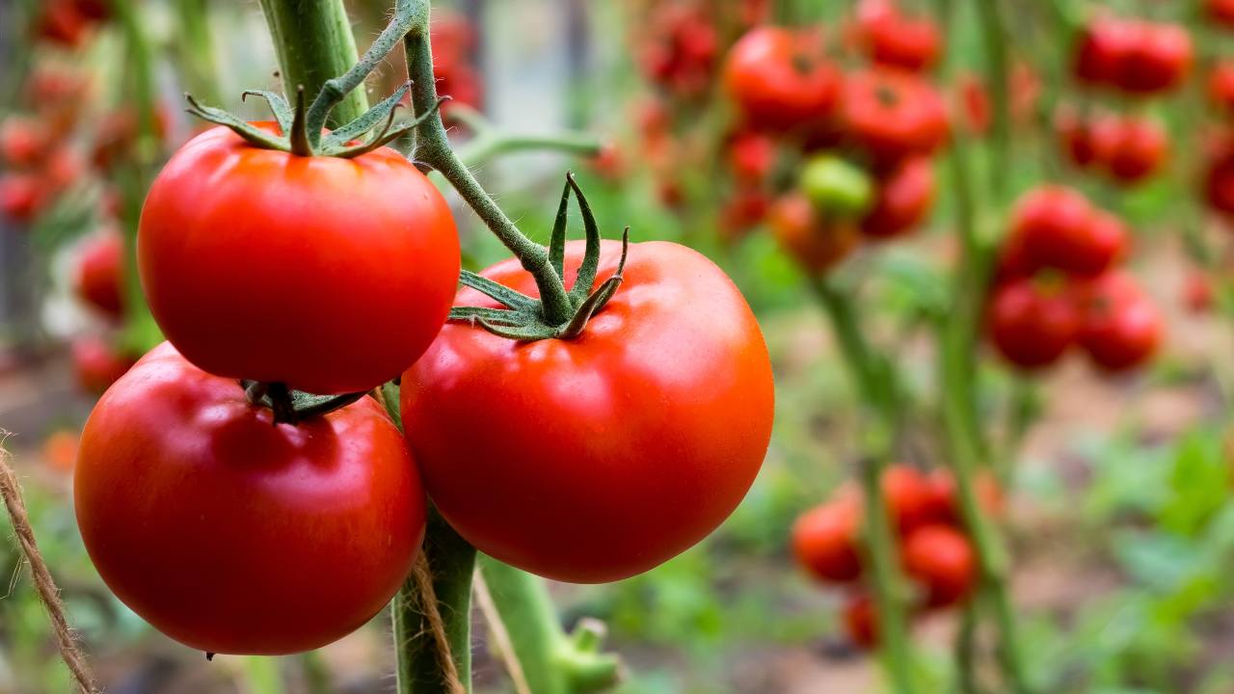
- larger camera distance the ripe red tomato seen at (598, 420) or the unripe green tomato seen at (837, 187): The unripe green tomato
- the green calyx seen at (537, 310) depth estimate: 0.413m
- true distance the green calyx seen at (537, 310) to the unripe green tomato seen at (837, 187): 0.670m
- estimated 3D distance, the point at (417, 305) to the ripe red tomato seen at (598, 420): 0.057m
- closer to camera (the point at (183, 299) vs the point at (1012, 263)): The point at (183, 299)
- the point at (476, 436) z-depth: 0.397m
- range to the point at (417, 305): 0.370m
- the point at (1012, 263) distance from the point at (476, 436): 0.797m
